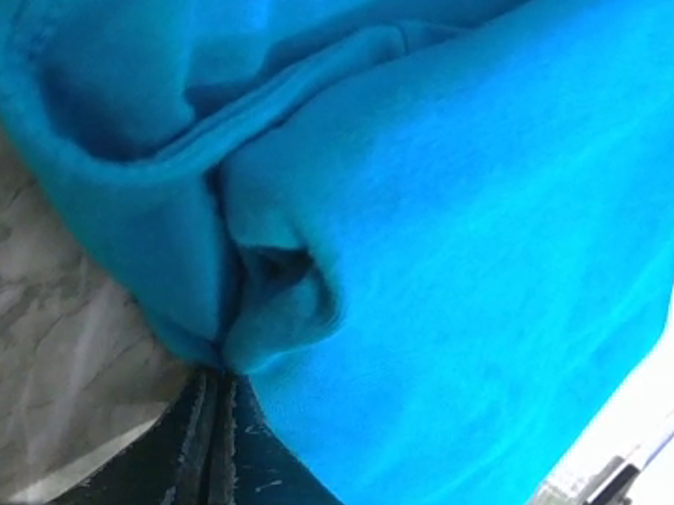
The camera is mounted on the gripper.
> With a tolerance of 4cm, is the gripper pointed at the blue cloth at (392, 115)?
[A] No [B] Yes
[A] No
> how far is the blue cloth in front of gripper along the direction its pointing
1.0cm.
